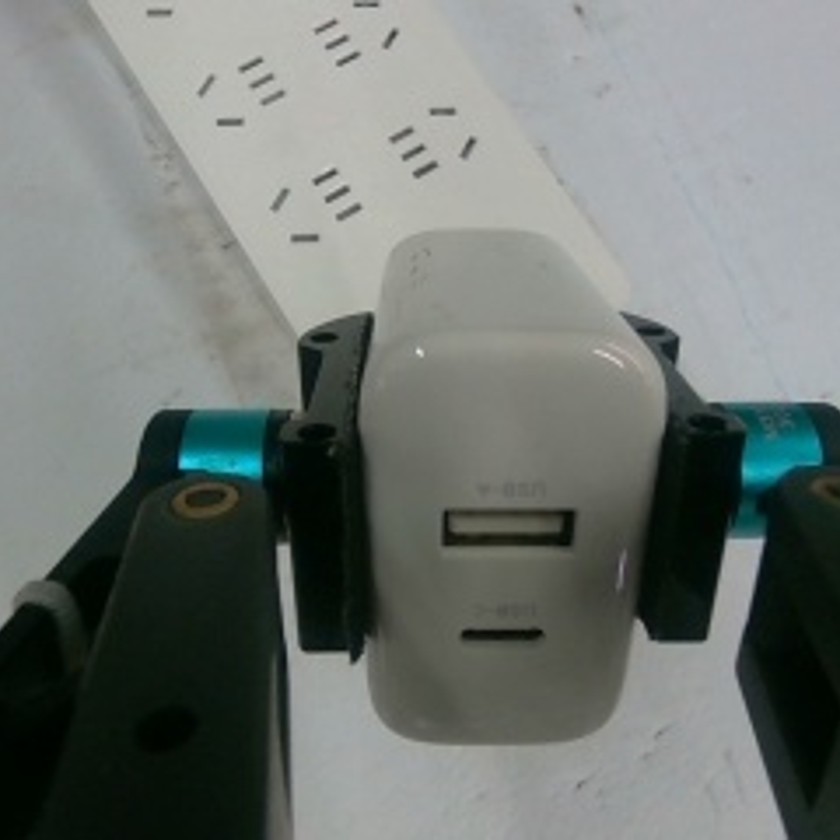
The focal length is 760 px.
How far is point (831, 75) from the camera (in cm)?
26.3
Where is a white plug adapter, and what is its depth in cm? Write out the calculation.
Pixel: (516, 393)
Endpoints: (369, 486), (652, 486)
Size in pixels = 652 - 369 = 283 px
Physical size ≈ 3.1 cm
Distance = focal length × physical size / size in pixels = 760 × 3.1 / 283 = 8.3 cm
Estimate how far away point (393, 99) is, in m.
0.219
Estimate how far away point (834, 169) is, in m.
0.255
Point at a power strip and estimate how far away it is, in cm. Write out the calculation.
Pixel: (351, 138)
Endpoints: (235, 230), (476, 75)
Size in pixels = √((476 - 235)² + (230 - 75)²) = 287 px
Physical size ≈ 8.4 cm
Distance = focal length × physical size / size in pixels = 760 × 8.4 / 287 = 22.2 cm
